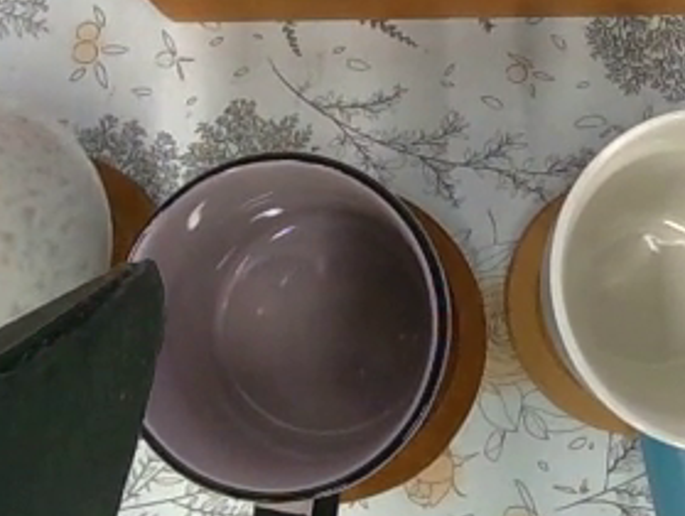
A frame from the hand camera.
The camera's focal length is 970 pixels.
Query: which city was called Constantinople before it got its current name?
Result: Istanbul was formerly called Constantinople.
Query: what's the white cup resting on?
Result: It's resting on a round brown coaster.
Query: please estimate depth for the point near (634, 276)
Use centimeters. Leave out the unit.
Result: 33.1
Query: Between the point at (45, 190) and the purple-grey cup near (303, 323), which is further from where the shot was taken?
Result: purple-grey cup near (303, 323)
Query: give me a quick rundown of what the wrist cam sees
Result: A purple-grey mug sits in the middle on a round brown coaster, with a white cup on a similar coaster to the right and a pale speckled round item at the left edge. They're on a white surface printed with plants and flowers. A dark gripper finger comes in from the lower left, and an orange-brown edge runs along the top.
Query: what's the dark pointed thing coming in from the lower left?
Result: That looks like one of the gripper's own fingers.
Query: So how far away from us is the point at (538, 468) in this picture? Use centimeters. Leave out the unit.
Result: 33.3
